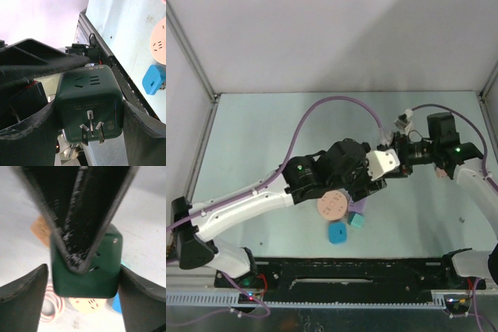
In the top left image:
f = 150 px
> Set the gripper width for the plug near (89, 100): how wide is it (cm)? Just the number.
5.2
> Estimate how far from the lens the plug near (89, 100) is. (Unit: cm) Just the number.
11.4
